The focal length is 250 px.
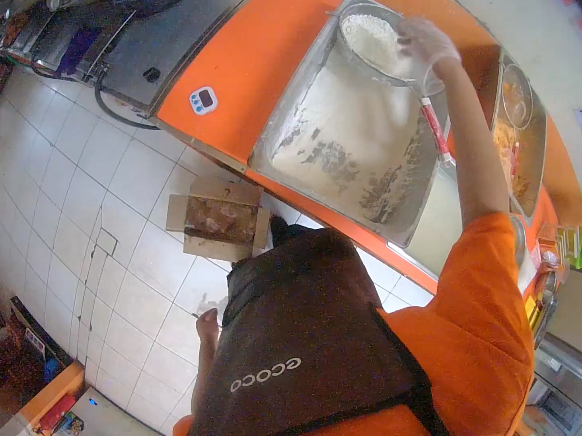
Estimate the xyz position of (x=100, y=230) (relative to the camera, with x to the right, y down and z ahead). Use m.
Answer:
(-1.343, 0.078, 1.346)

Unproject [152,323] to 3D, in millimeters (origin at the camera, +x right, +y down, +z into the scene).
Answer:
(-973, 751, 1423)

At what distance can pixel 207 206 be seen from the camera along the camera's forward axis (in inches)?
46.57

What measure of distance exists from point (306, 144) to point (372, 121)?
185 mm

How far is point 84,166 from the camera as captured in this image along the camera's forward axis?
1302 millimetres

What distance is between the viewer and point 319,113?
0.54m

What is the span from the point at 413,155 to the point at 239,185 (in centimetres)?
89.4

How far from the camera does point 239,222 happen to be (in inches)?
46.85

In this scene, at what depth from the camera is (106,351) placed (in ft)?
4.41

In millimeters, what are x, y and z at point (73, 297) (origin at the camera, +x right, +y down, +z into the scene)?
(-1801, 660, 1342)

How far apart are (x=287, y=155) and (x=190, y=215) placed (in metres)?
0.80

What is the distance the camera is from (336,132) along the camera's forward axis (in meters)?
0.55

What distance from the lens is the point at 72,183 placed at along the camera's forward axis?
4.265 ft

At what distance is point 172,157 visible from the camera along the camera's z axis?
1349mm

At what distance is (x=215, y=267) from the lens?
1453 mm

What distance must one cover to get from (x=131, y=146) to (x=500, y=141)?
197.8 centimetres
